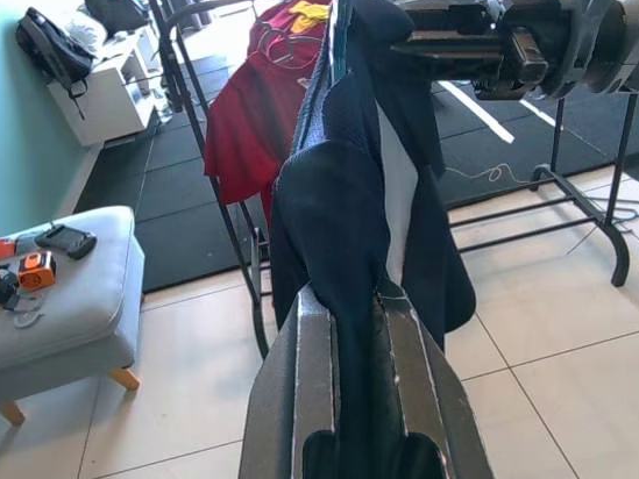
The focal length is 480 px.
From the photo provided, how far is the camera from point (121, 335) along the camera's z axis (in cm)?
111.1

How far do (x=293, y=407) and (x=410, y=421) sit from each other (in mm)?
16

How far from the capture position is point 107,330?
1068 mm

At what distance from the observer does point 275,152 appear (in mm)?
951

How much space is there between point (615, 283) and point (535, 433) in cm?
48.6

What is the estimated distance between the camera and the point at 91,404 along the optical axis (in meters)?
1.251

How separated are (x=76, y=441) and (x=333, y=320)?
4.389 feet

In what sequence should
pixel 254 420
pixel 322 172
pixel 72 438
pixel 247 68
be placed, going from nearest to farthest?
pixel 254 420 → pixel 322 172 → pixel 247 68 → pixel 72 438

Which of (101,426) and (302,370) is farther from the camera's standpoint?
(101,426)

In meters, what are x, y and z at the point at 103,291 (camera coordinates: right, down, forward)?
(-0.504, 0.120, 1.094)

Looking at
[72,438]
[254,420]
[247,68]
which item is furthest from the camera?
[72,438]

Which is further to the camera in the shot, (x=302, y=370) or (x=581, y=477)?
(x=581, y=477)

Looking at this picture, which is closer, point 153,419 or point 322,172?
point 322,172

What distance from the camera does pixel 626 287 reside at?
125.3cm

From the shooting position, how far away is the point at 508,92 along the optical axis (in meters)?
0.287

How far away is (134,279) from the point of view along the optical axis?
4.275 ft

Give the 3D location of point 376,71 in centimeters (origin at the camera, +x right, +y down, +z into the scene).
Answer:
(2.8, -8.4, 23.4)

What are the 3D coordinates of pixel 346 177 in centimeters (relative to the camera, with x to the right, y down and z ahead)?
(0.6, -1.4, 10.6)

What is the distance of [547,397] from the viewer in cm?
111.0

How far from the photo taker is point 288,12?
1.039 metres

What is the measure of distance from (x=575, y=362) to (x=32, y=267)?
132.1 centimetres

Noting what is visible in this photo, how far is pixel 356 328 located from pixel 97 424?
1330 mm

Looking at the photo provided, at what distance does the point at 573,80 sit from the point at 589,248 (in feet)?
4.149
